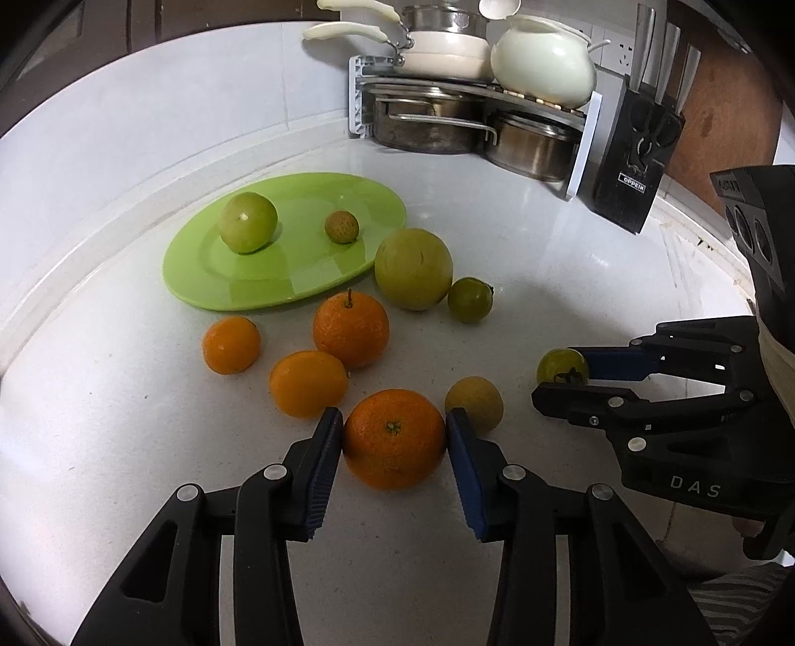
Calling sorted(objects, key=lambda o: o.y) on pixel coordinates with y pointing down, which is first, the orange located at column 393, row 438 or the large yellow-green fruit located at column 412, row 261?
the large yellow-green fruit
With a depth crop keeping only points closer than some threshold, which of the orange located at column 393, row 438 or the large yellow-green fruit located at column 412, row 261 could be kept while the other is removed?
the orange
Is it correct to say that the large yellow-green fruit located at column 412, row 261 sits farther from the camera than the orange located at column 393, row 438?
yes
